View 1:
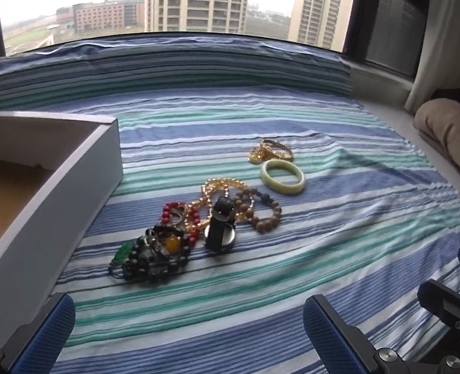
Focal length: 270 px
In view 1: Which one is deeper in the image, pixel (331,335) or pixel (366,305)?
pixel (366,305)
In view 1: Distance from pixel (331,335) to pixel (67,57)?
76.5 centimetres
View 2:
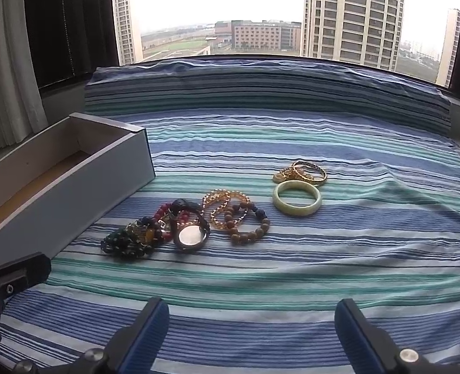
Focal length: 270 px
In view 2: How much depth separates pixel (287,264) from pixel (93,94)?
48.2 centimetres
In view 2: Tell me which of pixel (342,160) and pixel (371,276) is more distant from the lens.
pixel (342,160)
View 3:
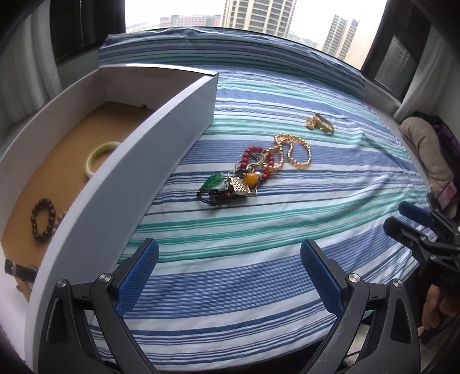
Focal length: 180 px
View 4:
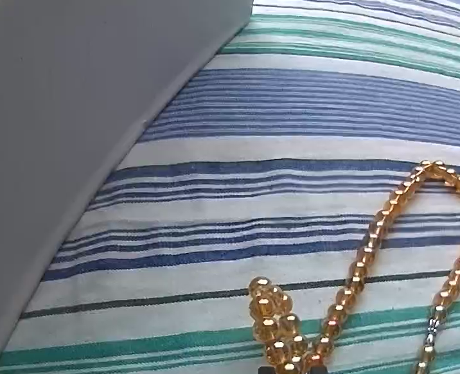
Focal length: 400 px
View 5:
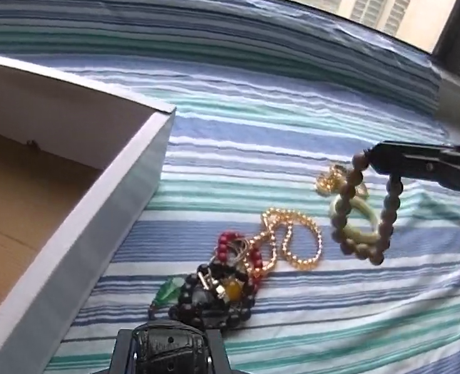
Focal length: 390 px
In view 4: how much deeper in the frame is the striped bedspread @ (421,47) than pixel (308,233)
9.8 centimetres
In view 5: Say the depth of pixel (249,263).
38.7 centimetres
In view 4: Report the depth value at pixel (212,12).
19.5 centimetres
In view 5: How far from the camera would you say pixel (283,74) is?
80.8 centimetres
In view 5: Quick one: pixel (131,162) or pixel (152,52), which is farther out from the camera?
pixel (152,52)
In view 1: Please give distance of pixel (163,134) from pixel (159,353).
39.9 centimetres
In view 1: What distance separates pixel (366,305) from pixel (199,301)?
21.2 centimetres
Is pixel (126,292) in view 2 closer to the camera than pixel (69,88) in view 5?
yes
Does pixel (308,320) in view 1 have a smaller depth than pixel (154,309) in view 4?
yes
